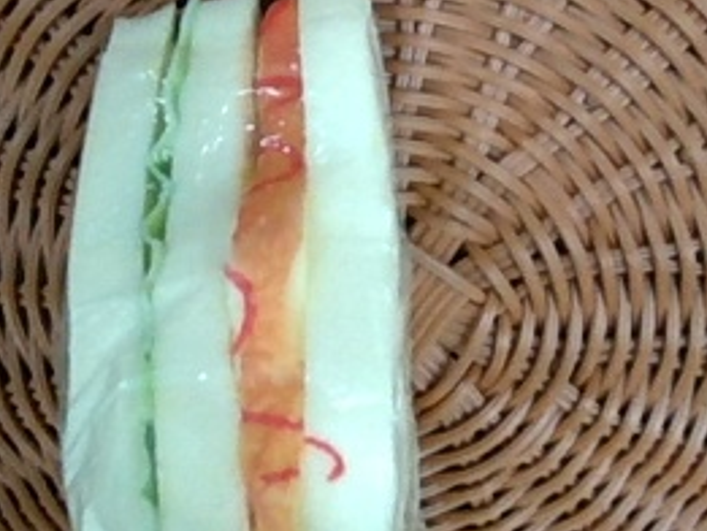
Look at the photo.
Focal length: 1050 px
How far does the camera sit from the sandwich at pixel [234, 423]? 142 mm
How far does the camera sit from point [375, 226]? 155 mm
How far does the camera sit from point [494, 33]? 199 mm
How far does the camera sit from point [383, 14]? 198 mm
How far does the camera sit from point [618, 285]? 208 mm
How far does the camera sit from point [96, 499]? 144 mm
